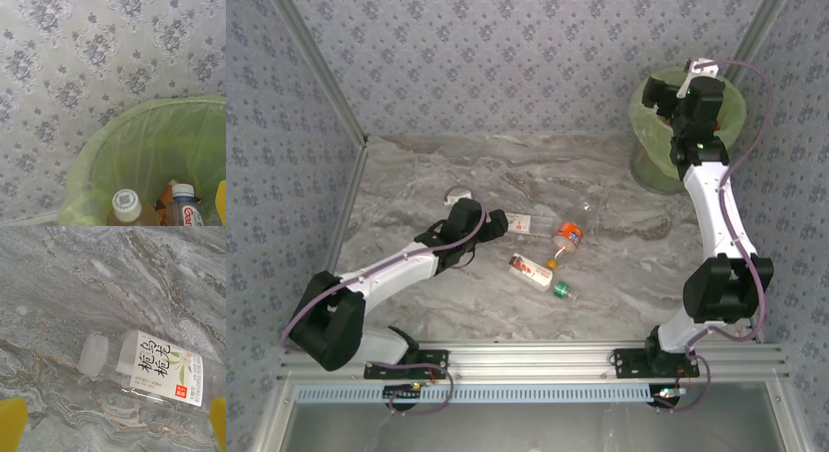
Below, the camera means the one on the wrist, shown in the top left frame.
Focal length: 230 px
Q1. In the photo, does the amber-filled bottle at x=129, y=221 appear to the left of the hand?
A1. no

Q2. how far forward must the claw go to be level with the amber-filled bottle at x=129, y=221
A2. approximately 99mm

